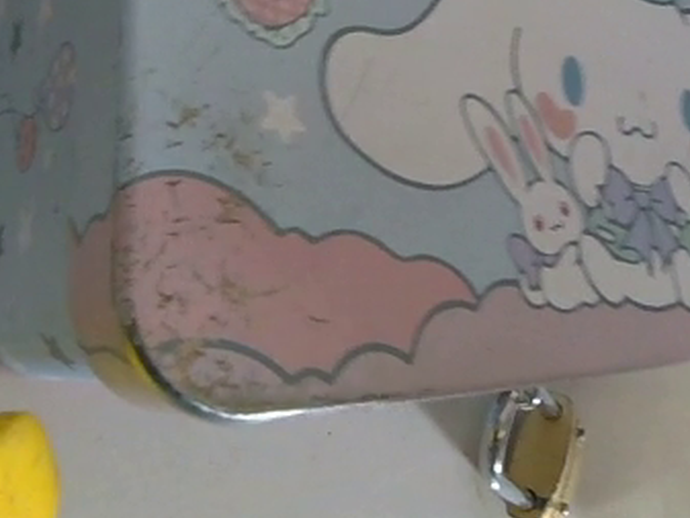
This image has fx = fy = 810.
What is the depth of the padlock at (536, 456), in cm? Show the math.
Real size ≈ 2.4 cm
Opposite edges: (481, 444), (577, 466)
Size in pixels = √((577 - 481)² + (466 - 444)²) = 98 px
Depth = focal length × real size / size in pixels = 810 × 2.4 / 98 = 19.8 cm
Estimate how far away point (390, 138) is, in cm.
10.3
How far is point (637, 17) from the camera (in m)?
0.146
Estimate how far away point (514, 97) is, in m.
0.120
